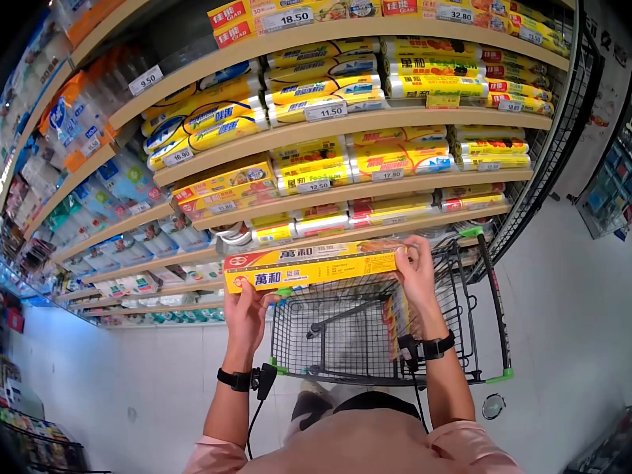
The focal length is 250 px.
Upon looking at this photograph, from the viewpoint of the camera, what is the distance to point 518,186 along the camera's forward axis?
0.73 metres

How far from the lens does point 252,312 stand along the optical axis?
1.376 ft

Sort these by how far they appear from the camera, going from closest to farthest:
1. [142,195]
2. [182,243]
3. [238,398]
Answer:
[238,398]
[142,195]
[182,243]

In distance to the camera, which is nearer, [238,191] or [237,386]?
[237,386]

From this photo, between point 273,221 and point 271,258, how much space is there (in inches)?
19.70

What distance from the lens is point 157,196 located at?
64.0cm

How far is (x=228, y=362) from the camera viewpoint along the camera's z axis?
1.172 ft

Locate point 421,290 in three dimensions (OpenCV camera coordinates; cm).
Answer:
(17.8, 8.9, 38.0)

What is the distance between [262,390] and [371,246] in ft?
1.09

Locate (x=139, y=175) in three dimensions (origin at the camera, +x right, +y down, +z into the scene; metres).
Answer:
(-0.511, -0.184, 0.554)

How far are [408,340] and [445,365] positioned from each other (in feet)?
0.29

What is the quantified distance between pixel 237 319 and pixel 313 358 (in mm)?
808

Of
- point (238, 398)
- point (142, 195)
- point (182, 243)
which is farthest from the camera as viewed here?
point (182, 243)

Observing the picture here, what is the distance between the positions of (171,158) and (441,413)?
0.82 meters

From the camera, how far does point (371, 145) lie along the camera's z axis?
25.24 inches

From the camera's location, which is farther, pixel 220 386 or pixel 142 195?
pixel 142 195

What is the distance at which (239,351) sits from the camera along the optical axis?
1.176 ft

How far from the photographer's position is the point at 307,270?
15.45 inches

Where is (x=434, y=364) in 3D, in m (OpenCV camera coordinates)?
(0.204, 0.221, 0.346)

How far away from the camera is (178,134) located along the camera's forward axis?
1.681ft

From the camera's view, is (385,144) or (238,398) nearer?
(238,398)

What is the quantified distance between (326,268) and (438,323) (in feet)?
0.72

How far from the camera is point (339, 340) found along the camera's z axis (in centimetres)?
106.9
